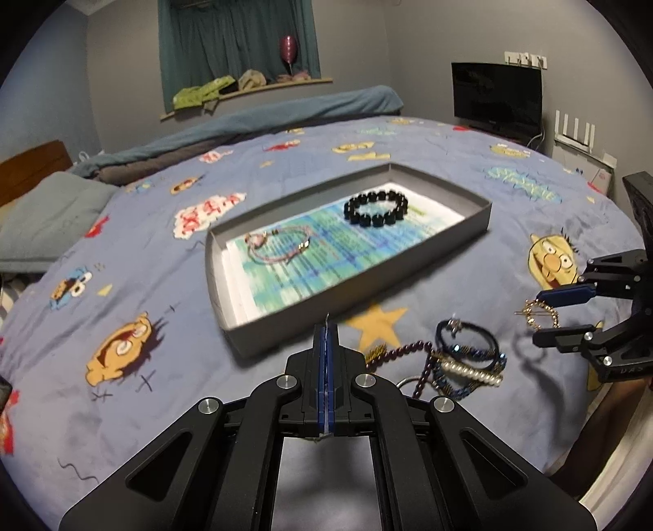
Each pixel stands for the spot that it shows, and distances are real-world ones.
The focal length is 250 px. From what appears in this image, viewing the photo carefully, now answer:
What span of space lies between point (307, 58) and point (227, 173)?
6.890 feet

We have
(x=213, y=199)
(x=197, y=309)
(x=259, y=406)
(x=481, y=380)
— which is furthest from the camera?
(x=213, y=199)

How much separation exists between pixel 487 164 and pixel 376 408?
56.5 cm

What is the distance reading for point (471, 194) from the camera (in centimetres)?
25.5

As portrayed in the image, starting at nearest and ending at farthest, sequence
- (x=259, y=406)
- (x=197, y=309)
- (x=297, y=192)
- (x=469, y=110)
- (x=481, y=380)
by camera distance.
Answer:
1. (x=259, y=406)
2. (x=481, y=380)
3. (x=197, y=309)
4. (x=297, y=192)
5. (x=469, y=110)

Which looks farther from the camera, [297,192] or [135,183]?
[135,183]

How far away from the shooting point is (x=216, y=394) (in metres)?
0.153

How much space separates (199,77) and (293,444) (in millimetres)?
3047

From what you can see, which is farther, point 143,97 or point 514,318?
point 143,97

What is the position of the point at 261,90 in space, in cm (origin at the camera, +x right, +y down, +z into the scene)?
(-58.4, -160.5, 178.1)

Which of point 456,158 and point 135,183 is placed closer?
point 456,158

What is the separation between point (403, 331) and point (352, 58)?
8.824 feet

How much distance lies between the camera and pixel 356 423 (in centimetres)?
6.6

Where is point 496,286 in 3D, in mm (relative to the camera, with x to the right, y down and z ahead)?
(160, 15, 198)

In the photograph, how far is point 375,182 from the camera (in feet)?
1.216

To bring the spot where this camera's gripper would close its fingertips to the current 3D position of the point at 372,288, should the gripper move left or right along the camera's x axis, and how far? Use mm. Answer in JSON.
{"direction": "right", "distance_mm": 37}

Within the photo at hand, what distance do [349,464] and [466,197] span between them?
0.975ft

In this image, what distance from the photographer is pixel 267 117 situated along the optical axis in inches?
40.78

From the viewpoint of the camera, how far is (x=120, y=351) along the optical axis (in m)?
0.181

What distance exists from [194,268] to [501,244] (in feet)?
1.185

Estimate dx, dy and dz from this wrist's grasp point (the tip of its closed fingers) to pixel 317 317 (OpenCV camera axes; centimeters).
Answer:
(-0.7, 0.0, 5.6)

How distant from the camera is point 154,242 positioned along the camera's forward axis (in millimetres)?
356

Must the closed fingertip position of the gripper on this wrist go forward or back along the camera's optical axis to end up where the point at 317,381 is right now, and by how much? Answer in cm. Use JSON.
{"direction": "back", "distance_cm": 4.8}

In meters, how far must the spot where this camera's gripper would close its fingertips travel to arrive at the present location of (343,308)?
0.067

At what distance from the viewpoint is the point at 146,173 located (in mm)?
863

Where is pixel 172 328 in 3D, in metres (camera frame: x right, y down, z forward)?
(-0.150, 0.056, 0.207)

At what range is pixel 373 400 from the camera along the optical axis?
71 mm
